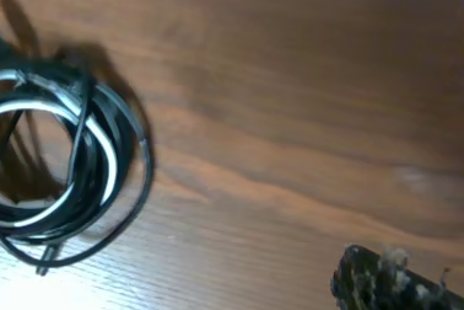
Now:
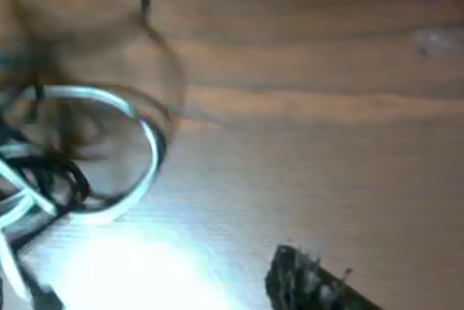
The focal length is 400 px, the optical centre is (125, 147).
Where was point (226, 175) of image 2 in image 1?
[204, 247]
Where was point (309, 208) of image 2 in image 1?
[272, 300]
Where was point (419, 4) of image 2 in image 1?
[410, 144]
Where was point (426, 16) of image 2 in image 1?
[413, 156]
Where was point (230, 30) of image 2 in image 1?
[243, 116]
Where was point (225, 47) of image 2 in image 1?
[235, 130]
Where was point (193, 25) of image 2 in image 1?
[211, 101]
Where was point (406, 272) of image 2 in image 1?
out of view
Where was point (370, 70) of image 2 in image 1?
[356, 189]
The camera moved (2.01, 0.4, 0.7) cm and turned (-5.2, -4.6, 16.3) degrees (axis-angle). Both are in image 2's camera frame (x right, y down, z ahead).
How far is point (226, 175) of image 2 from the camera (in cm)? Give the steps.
In image 1: (204, 247)
Lens distortion: small
Without the rotation = (204, 247) rotated by (5.2, 4.6, -16.3) degrees = (256, 181)
Shift in x = 256 − 226 = 30 px
Pixels from centre = 256 − 125 = 131 px
Depth = (focal length × move right − pixels from centre × move ahead) ÷ shift = (400 × 2.01 − 131 × 0.7) ÷ 30 = (804 − 91.7) ÷ 30 = 712.3 ÷ 30 = 23.7 cm
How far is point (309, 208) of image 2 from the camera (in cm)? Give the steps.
In image 1: (272, 300)
Lens distortion: small
Without the rotation = (272, 300) rotated by (5.2, 4.6, -16.3) degrees = (338, 213)
Shift in x = 338 − 309 = 29 px
Pixels from centre = 338 − 125 = 213 px
Depth = (focal length × move right − pixels from centre × move ahead) ÷ shift = (400 × 2.01 − 213 × 0.7) ÷ 29 = (804 − 149.1) ÷ 29 = 654.9 ÷ 29 = 22.6 cm
